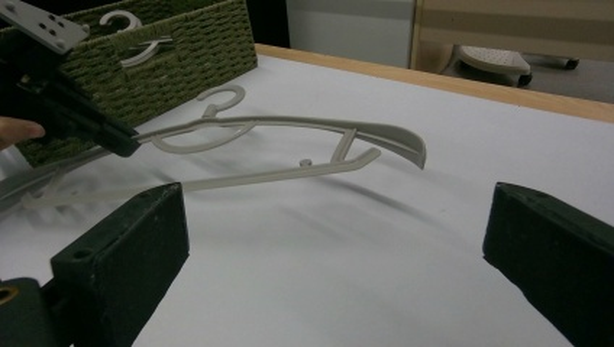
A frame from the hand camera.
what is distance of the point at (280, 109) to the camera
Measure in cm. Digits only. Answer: 45.3
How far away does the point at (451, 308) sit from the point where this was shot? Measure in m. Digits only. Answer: 0.210
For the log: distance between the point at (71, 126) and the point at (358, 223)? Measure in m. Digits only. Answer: 0.276
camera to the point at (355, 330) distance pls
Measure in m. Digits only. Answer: 0.207
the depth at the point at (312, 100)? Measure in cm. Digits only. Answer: 46.1
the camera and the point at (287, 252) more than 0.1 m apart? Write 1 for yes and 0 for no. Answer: 1
